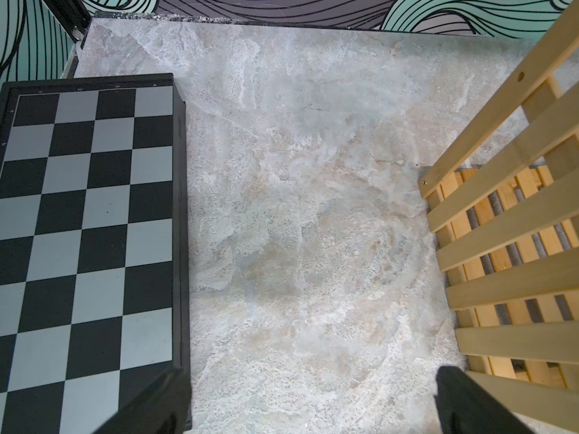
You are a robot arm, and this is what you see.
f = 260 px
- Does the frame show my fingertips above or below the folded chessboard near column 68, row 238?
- Below
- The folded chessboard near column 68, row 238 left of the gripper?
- Yes
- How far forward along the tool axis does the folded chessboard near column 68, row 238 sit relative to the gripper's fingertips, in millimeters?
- ~124 mm
